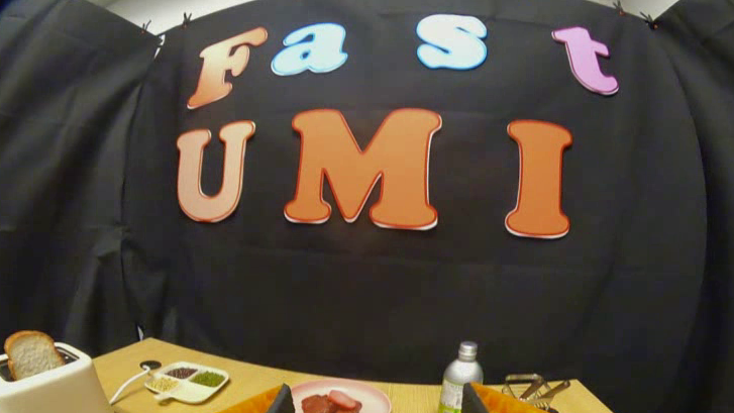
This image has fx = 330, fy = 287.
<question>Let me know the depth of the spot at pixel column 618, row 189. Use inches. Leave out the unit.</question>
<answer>25.1</answer>
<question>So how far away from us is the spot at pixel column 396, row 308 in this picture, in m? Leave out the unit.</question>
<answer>0.709</answer>
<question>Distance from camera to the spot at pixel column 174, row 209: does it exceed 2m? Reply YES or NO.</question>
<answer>NO.</answer>
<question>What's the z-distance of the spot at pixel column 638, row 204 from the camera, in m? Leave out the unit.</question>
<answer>0.619</answer>
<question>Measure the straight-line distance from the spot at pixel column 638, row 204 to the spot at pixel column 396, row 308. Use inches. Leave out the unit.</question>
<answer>26.6</answer>
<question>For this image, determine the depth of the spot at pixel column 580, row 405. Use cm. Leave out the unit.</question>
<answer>40.1</answer>
